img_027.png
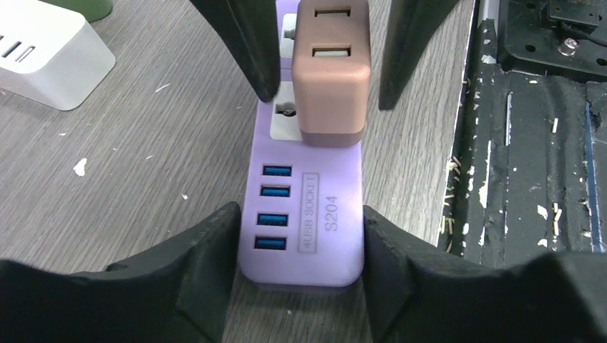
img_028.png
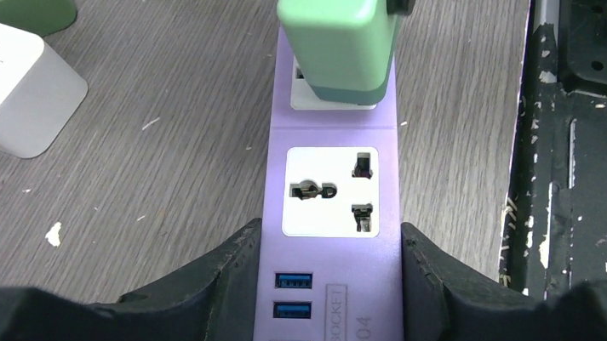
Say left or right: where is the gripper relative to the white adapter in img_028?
right
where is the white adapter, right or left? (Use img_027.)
left
